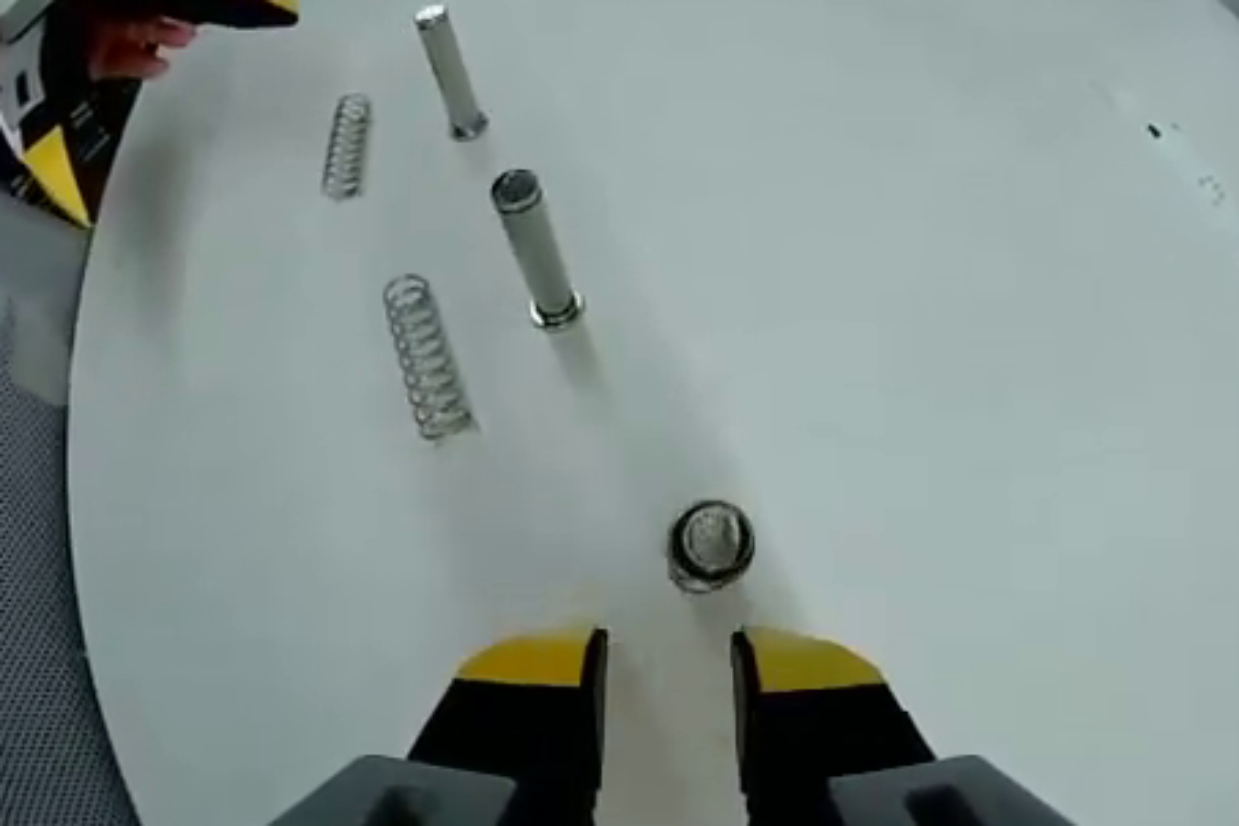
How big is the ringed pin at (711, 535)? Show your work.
Actual size ≈ 2.3 cm
Edge pixels: (711, 501), (711, 589)
Size in pixels = 589 - 501 = 88 px
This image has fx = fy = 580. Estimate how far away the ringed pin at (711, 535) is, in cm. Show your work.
Depth = focal length · actual size / size in pixels = 580 · 2.3 / 88 = 15.2 cm
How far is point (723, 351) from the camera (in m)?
0.171
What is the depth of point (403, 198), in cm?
20.2
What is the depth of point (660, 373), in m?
0.169
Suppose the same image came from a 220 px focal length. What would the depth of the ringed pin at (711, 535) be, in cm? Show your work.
Depth = focal length · actual size / size in pixels = 220 · 2.3 / 88 = 5.7 cm
